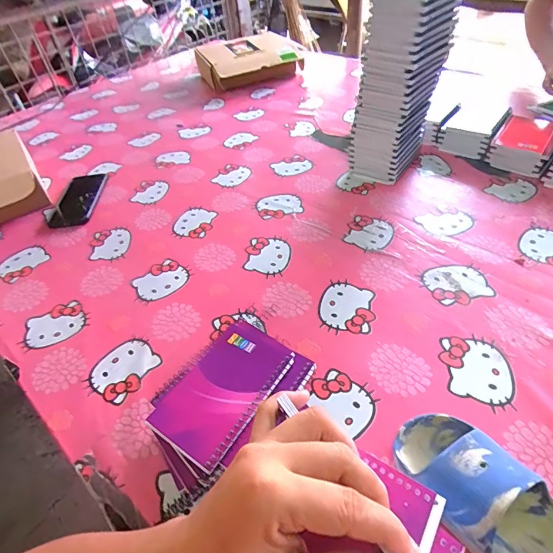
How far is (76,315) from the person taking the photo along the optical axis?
0.53 metres

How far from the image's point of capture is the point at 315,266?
0.55 metres

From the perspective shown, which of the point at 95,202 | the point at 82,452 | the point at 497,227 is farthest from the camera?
the point at 95,202

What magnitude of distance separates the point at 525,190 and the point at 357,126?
0.30m

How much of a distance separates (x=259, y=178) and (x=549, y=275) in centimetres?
51.4

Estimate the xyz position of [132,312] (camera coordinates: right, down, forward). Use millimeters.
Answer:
(-202, 51, 518)

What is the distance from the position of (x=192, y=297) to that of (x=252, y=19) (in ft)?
5.17

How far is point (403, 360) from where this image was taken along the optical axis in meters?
0.43

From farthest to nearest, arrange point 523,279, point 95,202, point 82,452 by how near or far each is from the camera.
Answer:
point 95,202
point 523,279
point 82,452

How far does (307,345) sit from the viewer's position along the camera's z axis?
45.2 centimetres

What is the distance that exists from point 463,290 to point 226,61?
0.91 metres

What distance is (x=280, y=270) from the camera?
55.6cm

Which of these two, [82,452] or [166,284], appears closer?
[82,452]

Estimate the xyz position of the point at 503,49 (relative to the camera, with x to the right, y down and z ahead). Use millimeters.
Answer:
(918, -920, 1495)

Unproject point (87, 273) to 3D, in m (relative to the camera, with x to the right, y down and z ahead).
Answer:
(-0.302, -0.004, 0.590)

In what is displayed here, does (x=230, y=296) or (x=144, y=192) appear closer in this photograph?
(x=230, y=296)

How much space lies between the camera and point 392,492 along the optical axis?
0.838ft

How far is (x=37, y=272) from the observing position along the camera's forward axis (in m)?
0.61

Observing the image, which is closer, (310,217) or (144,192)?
(310,217)

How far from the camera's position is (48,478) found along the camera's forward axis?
52.14 inches

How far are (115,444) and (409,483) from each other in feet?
0.98

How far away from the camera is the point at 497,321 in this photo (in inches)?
17.87

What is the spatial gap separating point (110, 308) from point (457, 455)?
45.9 cm
